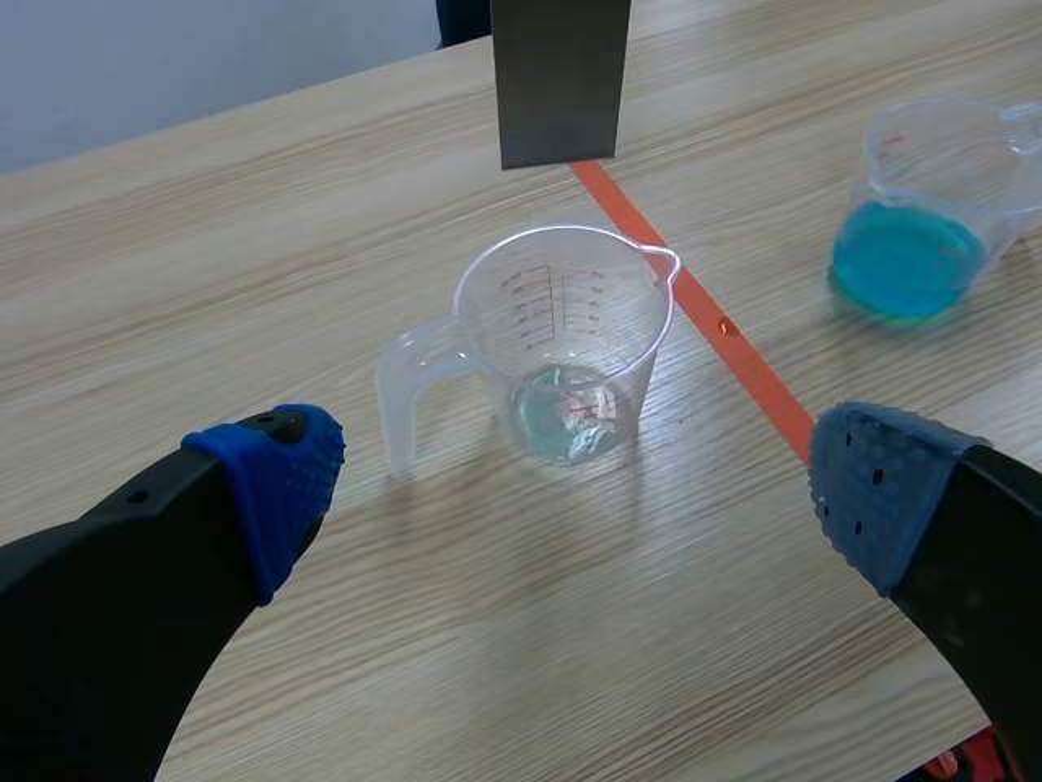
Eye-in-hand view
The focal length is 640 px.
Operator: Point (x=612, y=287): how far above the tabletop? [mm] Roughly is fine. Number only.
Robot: 65
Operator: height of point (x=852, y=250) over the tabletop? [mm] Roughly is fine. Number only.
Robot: 30
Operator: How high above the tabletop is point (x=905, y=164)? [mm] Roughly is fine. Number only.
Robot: 51
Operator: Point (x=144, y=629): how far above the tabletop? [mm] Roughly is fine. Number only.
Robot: 216
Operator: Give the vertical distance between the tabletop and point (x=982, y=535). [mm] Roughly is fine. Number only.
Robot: 217
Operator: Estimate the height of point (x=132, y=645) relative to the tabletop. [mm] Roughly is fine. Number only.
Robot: 217
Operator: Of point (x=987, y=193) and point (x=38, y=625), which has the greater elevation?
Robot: point (x=38, y=625)
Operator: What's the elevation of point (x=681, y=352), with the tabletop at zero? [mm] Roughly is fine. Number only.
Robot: 0
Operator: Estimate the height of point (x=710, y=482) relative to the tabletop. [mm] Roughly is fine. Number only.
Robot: 0
